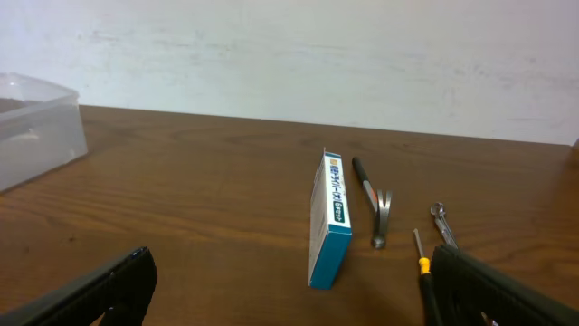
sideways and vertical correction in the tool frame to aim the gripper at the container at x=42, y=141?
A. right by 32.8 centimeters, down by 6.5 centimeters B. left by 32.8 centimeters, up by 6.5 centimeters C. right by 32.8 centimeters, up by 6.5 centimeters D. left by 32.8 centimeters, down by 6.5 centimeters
D
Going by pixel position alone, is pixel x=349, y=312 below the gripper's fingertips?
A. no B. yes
B
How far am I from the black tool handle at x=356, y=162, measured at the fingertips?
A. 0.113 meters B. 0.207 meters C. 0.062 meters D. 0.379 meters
D
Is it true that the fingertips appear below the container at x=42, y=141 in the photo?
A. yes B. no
A
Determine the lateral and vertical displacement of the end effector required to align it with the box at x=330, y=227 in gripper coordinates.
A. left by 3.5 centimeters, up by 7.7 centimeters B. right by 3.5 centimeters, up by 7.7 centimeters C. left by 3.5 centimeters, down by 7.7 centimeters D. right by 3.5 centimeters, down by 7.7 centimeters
D
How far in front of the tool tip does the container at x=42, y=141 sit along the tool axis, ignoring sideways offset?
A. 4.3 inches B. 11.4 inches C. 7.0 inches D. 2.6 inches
B
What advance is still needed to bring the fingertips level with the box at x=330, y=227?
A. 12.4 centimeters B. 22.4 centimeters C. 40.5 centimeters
A
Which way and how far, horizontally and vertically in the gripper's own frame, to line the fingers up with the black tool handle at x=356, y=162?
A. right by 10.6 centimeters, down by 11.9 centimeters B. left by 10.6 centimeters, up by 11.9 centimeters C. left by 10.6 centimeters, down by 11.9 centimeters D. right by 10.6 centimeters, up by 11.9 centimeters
A
